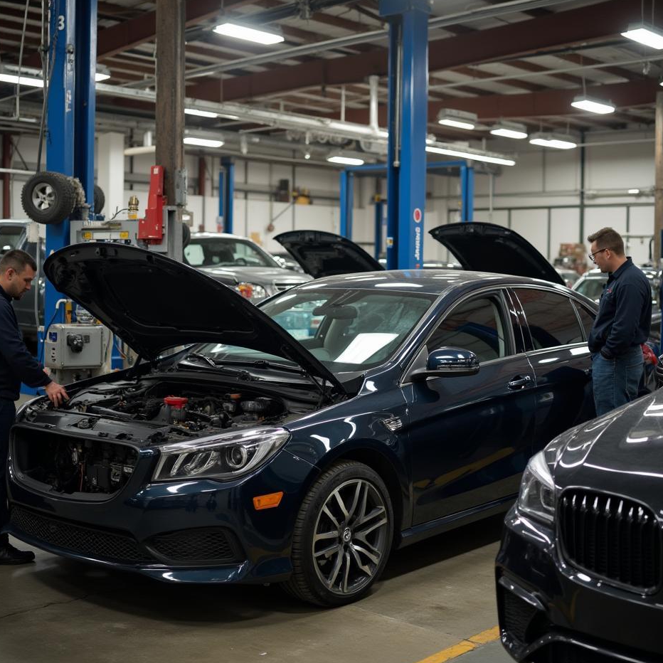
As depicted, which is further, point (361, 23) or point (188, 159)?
point (188, 159)

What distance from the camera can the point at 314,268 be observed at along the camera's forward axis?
887cm

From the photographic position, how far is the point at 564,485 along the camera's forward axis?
2990 mm

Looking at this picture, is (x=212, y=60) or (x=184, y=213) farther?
(x=212, y=60)

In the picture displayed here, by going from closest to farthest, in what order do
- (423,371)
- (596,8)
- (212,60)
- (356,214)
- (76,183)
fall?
(423,371)
(76,183)
(596,8)
(212,60)
(356,214)

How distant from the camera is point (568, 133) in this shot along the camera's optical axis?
100ft

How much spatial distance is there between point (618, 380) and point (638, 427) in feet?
8.49

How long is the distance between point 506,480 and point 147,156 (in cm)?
2651

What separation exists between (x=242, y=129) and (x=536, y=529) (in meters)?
27.5

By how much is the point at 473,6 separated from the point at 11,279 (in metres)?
12.7

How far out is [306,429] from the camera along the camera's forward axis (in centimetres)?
405

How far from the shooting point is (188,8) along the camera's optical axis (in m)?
14.4

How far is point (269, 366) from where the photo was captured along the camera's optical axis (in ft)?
15.8

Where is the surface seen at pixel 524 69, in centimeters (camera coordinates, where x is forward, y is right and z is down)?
(2139, 439, -596)

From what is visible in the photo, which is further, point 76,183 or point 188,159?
point 188,159

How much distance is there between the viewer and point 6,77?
51.2 feet

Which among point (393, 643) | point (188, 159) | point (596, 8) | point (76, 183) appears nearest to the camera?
point (393, 643)

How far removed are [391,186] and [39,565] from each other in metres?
9.12

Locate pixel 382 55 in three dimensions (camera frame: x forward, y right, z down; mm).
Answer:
(17957, 970, -5271)

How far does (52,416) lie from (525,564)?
2.56 metres

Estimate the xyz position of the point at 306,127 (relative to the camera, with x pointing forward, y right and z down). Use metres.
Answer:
(22.19, -0.60, -4.81)

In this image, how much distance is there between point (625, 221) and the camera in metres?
30.7

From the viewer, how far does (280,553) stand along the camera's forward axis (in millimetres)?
3955
